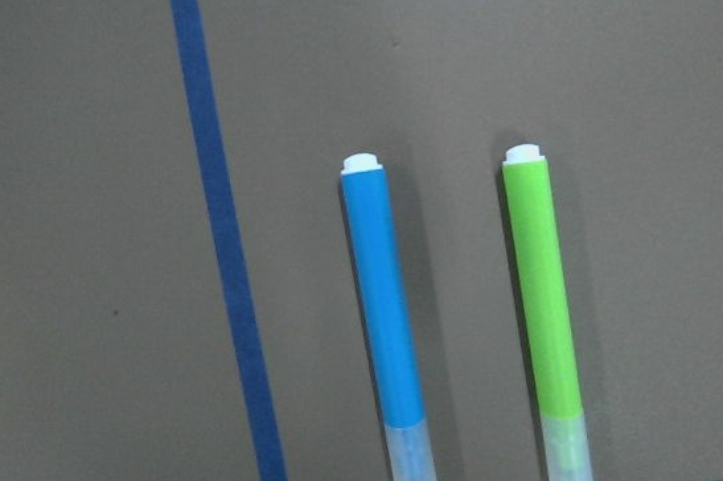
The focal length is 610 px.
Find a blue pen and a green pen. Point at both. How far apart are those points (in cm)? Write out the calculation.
Blue pen: pixel (390, 315), depth ≈ 21.1 cm
Green pen: pixel (545, 303), depth ≈ 21.2 cm
Gap in the image plane ≈ 5.4 cm
Depth gap = 21.2 − 21.1 = 0.1 cm
Straight-line distance = √(gap in the image plane² + depth gap²) = √(5.4² + 0.1²) = 5.4 cm
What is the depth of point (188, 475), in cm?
22.7
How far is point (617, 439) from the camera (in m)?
0.23
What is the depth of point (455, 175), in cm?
22.3
